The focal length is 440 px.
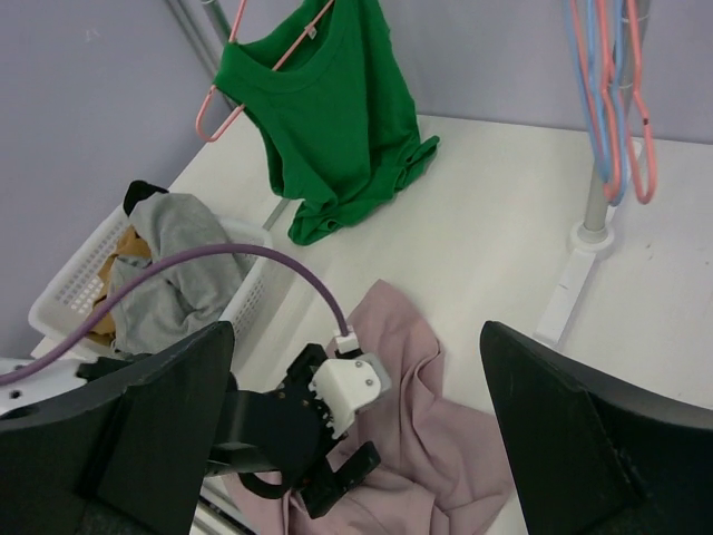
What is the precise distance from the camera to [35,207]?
0.756m

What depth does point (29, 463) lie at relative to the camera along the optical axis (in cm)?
5.7

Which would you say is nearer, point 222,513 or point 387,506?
point 387,506

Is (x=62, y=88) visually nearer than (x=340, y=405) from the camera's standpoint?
No

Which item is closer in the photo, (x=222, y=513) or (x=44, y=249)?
(x=222, y=513)

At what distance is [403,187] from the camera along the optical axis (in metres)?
0.740

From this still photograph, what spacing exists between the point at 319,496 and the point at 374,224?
1.411 ft

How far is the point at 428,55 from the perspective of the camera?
72.6cm

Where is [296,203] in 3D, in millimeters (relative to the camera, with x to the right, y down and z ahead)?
(-116, -125, 794)

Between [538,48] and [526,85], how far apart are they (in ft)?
0.215

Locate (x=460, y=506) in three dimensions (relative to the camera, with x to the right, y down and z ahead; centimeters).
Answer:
(10.8, 25.3, 46.8)

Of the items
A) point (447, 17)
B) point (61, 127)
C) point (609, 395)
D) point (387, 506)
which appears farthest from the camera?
point (61, 127)

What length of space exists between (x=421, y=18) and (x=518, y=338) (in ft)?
2.280

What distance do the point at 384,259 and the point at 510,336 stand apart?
557 millimetres

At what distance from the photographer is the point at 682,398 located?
18.59 inches

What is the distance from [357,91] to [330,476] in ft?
1.624

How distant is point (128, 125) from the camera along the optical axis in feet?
2.830

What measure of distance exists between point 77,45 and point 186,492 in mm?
897

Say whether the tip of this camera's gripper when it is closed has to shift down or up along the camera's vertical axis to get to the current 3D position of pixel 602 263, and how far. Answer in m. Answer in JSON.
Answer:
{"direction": "up", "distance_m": 0.031}

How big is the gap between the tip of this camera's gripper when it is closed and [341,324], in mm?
246

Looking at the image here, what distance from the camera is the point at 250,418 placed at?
11.37 inches

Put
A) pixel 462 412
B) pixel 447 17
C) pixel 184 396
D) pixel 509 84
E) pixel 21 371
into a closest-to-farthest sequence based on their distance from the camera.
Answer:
pixel 184 396
pixel 21 371
pixel 462 412
pixel 447 17
pixel 509 84

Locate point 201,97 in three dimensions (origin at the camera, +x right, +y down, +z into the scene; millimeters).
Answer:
(-364, -399, 988)

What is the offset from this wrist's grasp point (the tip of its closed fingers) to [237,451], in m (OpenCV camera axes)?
(-0.084, 0.105, 0.152)

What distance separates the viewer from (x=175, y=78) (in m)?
0.920

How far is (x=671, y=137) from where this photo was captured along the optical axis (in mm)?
657

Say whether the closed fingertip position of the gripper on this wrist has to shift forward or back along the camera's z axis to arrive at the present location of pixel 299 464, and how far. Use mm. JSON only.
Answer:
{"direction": "forward", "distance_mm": 156}
